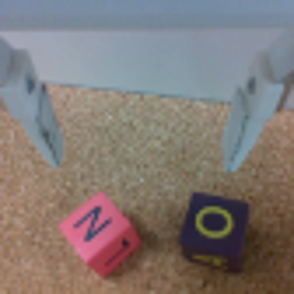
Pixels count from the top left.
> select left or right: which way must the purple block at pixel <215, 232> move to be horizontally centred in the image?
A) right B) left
B
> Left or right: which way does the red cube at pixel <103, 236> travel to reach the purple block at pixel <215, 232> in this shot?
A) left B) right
B
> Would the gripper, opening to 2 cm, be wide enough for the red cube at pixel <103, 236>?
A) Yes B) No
B
